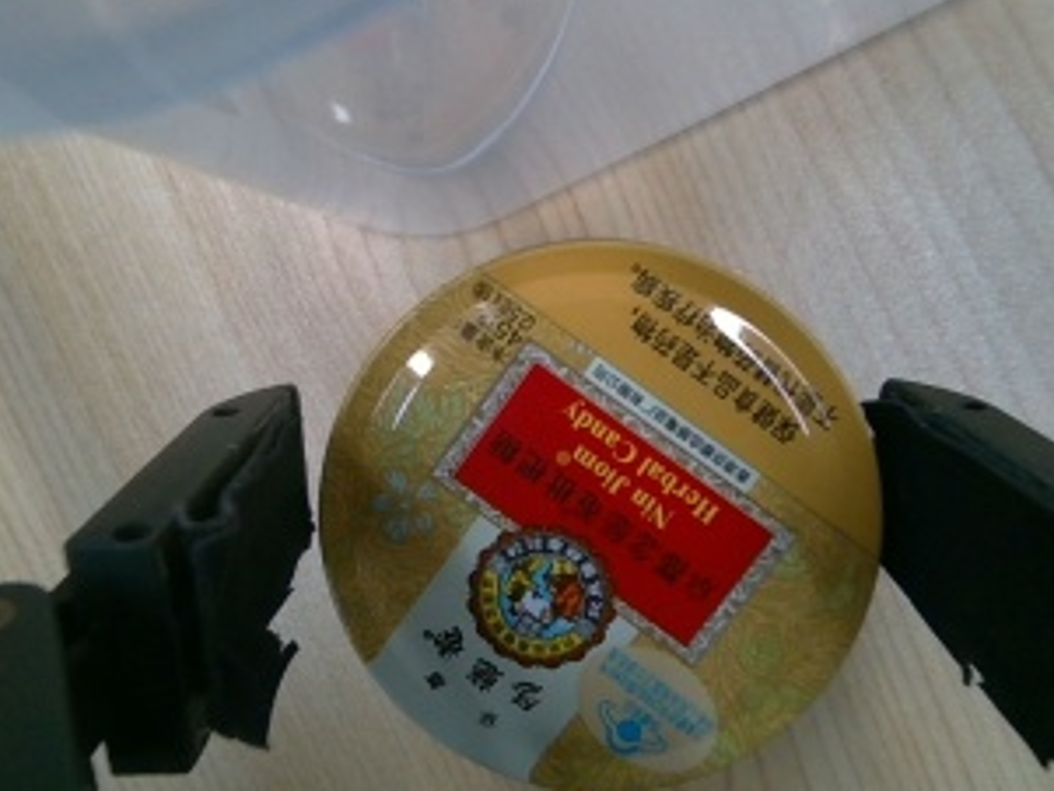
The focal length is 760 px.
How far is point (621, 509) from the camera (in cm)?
9.2
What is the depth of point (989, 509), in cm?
7.1
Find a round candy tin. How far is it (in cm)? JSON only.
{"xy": [600, 509], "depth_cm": 9.2}
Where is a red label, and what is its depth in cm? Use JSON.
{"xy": [562, 467], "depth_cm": 9.2}
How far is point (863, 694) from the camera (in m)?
0.115
